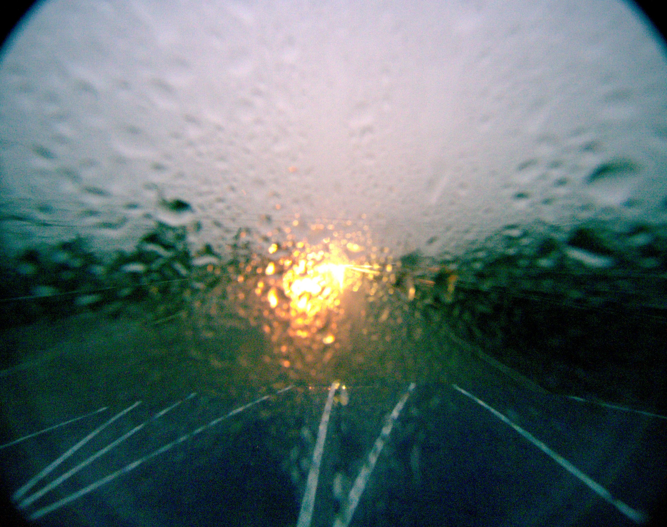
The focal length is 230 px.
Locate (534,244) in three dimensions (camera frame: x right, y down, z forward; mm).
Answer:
(23351, -2507, 27402)

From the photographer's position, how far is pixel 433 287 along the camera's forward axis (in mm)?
8833

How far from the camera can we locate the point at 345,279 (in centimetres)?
657

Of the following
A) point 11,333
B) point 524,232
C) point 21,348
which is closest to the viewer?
point 21,348

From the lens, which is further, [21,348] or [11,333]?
[11,333]

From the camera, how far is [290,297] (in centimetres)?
1186

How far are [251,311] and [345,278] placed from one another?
3963mm

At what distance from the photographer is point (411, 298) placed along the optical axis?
33.3 ft

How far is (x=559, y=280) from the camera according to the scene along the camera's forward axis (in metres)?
18.1

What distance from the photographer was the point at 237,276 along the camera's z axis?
22.4 metres

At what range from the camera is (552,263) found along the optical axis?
22.8 metres

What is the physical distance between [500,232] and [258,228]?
36.9m

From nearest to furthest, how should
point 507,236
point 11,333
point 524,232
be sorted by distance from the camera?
1. point 11,333
2. point 524,232
3. point 507,236

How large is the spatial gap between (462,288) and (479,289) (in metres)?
0.62

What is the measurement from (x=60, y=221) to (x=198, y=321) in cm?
3996

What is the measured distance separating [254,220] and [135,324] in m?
29.1

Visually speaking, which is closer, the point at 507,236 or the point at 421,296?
the point at 421,296

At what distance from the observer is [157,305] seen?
1024 cm

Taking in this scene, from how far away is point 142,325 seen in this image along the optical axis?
6904 millimetres

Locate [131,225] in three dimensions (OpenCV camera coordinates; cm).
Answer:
(-2908, -588, 3358)

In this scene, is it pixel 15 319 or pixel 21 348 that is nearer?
pixel 21 348

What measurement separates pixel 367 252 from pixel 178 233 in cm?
1929

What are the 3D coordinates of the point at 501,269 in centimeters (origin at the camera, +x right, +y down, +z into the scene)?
(1796, 37, 2517)
